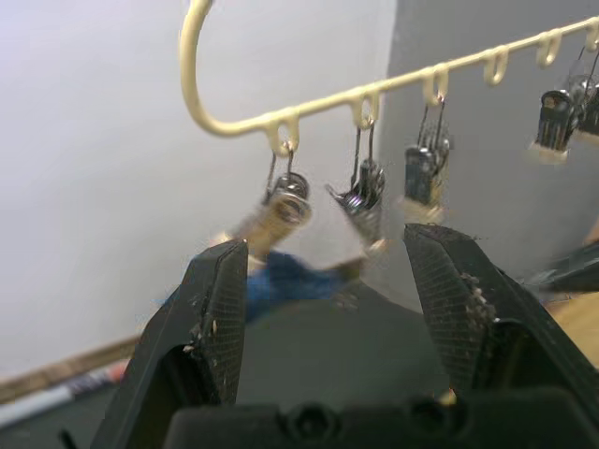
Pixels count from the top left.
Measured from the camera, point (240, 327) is 88 millimetres away.
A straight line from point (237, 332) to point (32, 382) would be 1091 millimetres long.
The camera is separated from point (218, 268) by 81 millimetres.
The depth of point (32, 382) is 887 millimetres.
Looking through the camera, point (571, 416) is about 49 millimetres away.
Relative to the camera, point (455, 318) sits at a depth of 76 millimetres.
